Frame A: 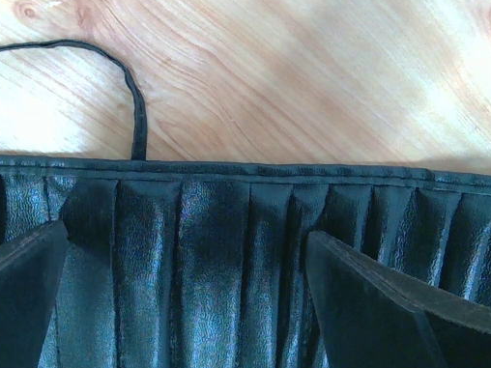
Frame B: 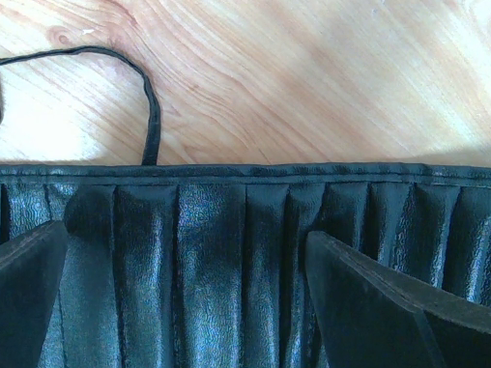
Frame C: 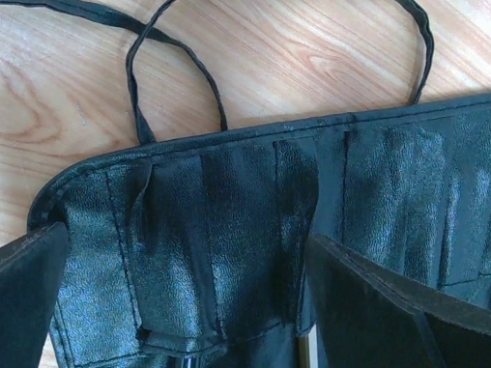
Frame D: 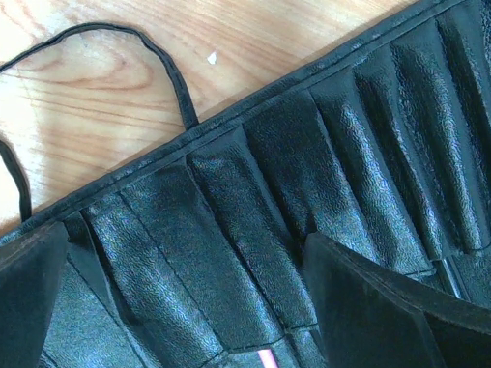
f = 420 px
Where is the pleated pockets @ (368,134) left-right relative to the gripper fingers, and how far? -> right by 0.061 meters
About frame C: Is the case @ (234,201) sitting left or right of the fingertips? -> right
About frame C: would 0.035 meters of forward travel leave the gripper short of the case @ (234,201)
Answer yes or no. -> no
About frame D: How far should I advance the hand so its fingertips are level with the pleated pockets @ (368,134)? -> 0.021 meters
